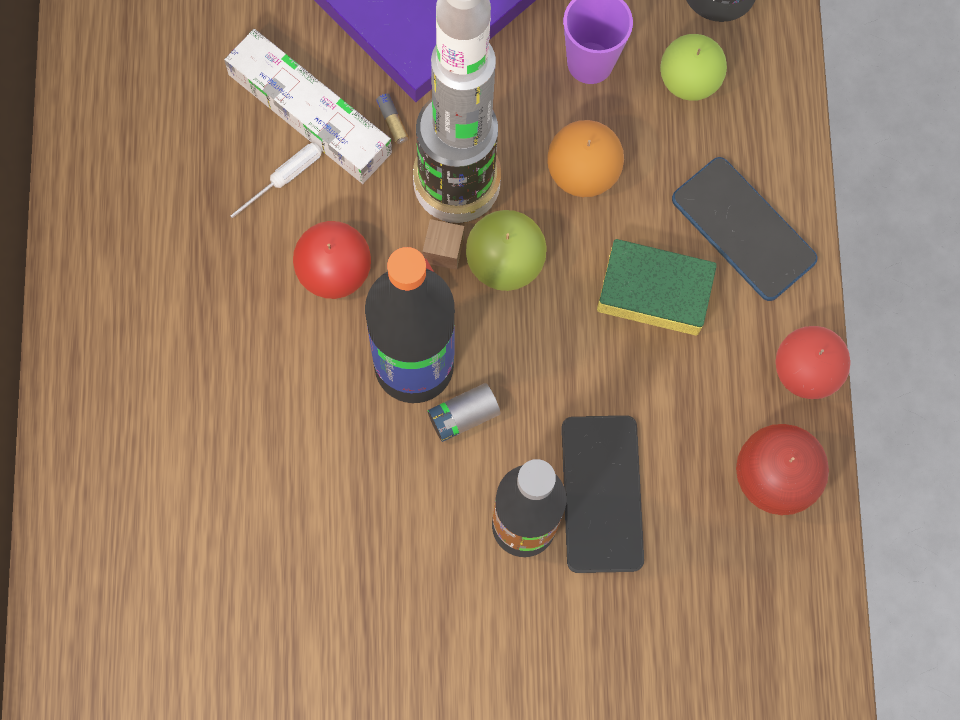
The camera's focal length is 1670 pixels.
Which object, the screwdriver at x=289, y=170 or the can at x=462, y=105, has more distance to the camera? Format: JSON
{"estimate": "screwdriver"}
Which object, the phone at x=602, y=494 or point x=863, y=498, has more distance to the camera? Format: JSON
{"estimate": "point x=863, y=498"}
Which object, point x=451, y=22 or point x=503, y=216, has more distance to the camera? Format: JSON
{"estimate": "point x=503, y=216"}
Which object, the sponge at x=657, y=287 or point x=827, y=33, has more distance to the camera? Format: JSON
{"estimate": "point x=827, y=33"}
